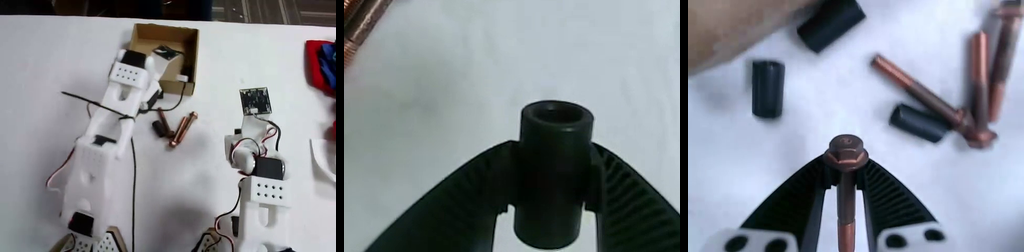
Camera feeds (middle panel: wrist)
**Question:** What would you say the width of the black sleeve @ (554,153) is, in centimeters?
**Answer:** Roughly 2.2 centimeters.

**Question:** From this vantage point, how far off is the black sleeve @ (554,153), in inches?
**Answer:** Roughly 4.8 inches.

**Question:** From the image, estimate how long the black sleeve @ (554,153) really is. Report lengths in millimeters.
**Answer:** Roughly 43 millimeters.

